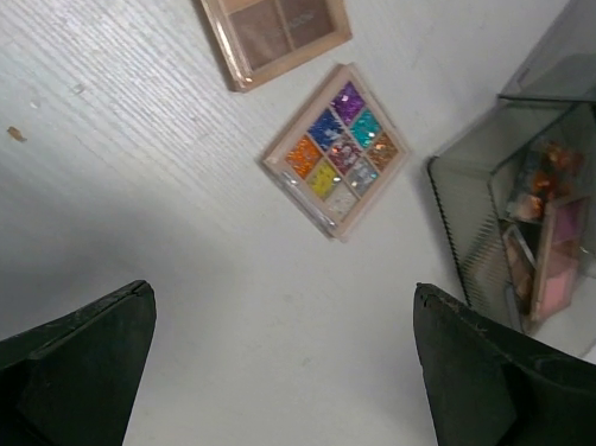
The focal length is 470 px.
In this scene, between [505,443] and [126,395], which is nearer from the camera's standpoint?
[505,443]

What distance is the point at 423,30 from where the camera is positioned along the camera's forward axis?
0.901 feet

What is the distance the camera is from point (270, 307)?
0.264 meters

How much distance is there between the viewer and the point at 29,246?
190 millimetres

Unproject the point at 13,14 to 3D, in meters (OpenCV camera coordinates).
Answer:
(-0.103, -0.076, 0.170)

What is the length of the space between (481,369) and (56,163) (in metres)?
0.175

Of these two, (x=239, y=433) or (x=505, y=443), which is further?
(x=239, y=433)

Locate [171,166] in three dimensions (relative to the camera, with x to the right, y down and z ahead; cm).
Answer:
(-5.8, -2.6, 21.5)

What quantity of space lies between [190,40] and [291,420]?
0.229 metres

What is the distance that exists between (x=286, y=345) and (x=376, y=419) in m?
0.118

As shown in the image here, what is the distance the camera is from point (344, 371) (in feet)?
1.020

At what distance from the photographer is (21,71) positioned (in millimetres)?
176

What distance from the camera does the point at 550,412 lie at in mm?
66

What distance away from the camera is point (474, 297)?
0.354 meters

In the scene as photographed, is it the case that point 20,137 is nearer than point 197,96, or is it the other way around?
point 20,137

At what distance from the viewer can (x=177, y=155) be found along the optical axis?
0.705 ft

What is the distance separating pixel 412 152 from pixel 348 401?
0.175 m

